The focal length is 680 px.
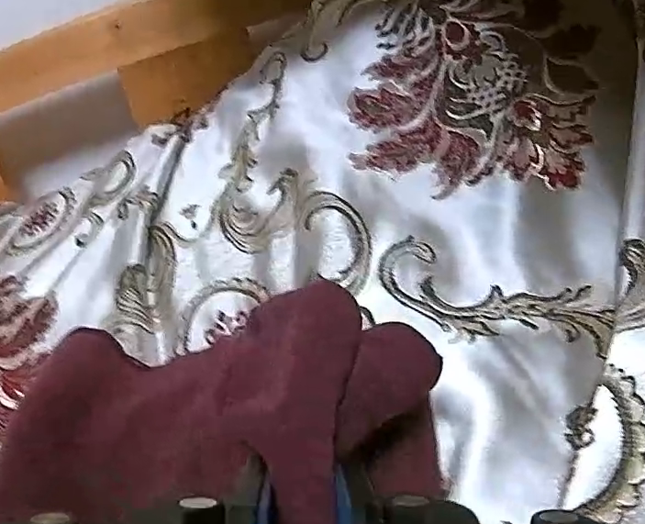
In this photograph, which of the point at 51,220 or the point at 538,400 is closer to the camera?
the point at 538,400

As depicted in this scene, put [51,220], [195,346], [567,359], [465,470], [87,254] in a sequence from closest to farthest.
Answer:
[465,470] → [567,359] → [195,346] → [87,254] → [51,220]

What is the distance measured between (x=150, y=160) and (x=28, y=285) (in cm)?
14.5

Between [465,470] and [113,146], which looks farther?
[113,146]

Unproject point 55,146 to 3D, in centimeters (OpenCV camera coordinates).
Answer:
(-25.0, -11.2, 60.0)

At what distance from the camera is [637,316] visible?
22.6 cm

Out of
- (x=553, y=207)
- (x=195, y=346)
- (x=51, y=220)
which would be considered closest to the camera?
(x=553, y=207)

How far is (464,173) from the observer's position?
0.329 m

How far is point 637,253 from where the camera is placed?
0.814 feet

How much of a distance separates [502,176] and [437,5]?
134mm

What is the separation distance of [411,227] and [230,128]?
0.189 meters

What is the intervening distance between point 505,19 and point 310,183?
14.7 centimetres

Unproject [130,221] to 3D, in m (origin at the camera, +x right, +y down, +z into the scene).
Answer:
(-0.122, -0.027, 0.422)

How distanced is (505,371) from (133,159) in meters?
0.389

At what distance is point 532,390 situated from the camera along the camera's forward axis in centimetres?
22.1

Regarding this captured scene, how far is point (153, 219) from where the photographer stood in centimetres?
42.7

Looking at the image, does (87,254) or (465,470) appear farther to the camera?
(87,254)

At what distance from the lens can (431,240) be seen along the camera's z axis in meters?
0.309

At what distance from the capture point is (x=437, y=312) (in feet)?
0.911

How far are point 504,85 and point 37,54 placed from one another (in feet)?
1.353

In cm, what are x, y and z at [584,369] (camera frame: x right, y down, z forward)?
(9.2, 3.7, 22.4)

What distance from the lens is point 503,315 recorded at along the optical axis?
0.266 meters

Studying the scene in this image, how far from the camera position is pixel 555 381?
0.728 feet
